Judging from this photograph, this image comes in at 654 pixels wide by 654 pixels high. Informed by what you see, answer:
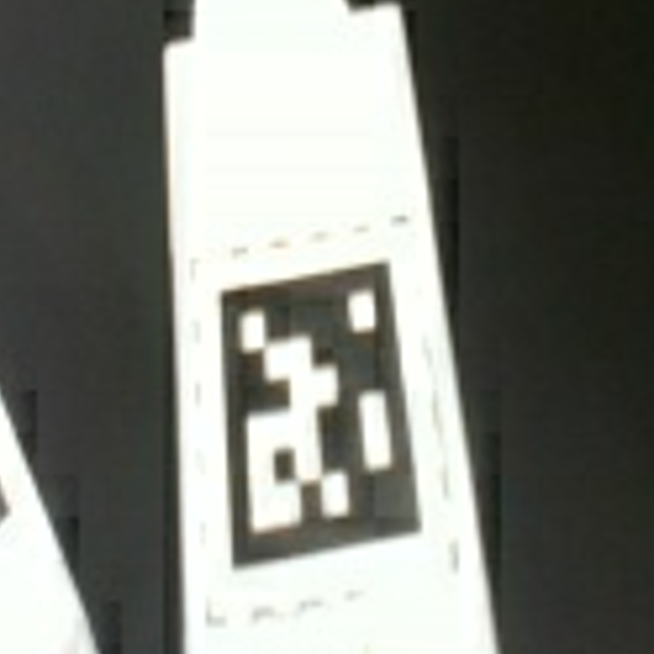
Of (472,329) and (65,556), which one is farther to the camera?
(472,329)

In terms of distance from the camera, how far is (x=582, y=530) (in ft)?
0.74

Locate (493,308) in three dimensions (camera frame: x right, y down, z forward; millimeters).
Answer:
(48, -3, 242)

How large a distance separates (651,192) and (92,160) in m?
0.17

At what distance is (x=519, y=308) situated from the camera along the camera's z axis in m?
0.24

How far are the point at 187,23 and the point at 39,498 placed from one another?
9.7cm

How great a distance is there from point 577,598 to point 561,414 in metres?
0.03

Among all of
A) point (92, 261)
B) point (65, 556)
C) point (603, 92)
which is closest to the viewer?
point (65, 556)

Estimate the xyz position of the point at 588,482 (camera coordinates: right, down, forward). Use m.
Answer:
(0.071, 0.024, 0.228)

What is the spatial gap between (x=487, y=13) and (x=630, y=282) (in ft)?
0.22

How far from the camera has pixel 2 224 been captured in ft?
0.77

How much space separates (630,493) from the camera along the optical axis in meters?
0.23

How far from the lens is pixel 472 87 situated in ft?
0.87

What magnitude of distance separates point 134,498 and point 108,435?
13mm

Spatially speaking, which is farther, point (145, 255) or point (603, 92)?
point (603, 92)

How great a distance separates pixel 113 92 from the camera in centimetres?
25.2

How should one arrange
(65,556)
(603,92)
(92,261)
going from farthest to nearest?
(603,92)
(92,261)
(65,556)

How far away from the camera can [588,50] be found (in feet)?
0.90

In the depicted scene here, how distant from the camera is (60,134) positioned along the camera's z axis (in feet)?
0.81

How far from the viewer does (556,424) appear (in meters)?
0.23

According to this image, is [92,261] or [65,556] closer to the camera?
[65,556]

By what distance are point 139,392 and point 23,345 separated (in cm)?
3.3

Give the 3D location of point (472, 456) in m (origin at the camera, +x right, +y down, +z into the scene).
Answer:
(0.039, 0.020, 0.227)
